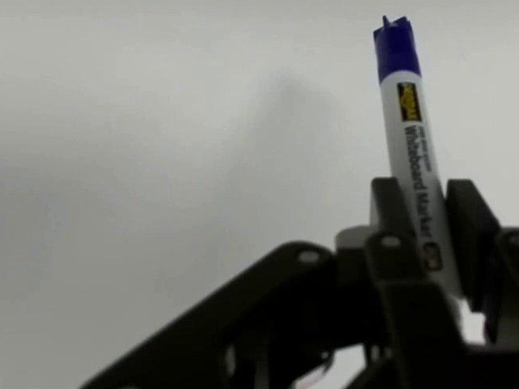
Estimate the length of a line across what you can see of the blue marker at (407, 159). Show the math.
Real span ≈ 1.3 cm
Edge pixels: (390, 163), (433, 155)
Span in the image = √((433 − 390)² + (163 − 155)²) = 44 px
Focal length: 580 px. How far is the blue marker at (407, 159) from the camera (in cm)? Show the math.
Distance = focal length × real span / span in the image = 580 × 1.3 / 44 = 17.1 cm
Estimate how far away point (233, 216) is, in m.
0.28
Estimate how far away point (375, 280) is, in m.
0.11
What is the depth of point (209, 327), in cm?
9.9
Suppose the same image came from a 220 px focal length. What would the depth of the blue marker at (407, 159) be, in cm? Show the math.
Distance = focal length × real span / span in the image = 220 × 1.3 / 44 = 6.5 cm
